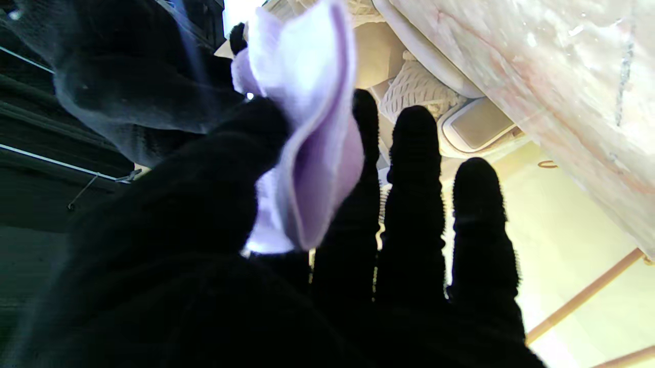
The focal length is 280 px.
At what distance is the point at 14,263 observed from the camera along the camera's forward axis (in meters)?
1.62

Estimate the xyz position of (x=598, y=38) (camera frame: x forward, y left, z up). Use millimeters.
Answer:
(187, -184, 97)

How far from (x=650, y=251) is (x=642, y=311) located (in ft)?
0.30

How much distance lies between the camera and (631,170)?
0.819ft

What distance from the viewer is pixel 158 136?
0.489 ft

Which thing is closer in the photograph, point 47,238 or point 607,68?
point 607,68

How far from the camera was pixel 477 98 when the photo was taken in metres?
0.58

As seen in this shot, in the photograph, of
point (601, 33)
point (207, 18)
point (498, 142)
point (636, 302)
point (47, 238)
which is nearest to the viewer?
point (601, 33)

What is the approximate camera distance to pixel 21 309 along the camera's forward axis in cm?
152.7

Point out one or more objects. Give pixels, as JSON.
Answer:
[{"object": "sock", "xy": [312, 154]}]

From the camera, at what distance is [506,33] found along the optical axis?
304 millimetres

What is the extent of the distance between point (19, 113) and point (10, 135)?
0.727 feet

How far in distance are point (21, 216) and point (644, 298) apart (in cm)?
297.4

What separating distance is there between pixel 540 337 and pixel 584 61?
0.39 metres

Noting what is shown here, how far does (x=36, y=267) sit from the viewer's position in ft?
5.56

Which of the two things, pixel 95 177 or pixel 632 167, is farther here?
pixel 95 177

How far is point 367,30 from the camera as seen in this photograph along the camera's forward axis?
2.541 feet

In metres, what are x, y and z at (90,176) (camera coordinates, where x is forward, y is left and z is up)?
(2.450, 2.120, 0.035)
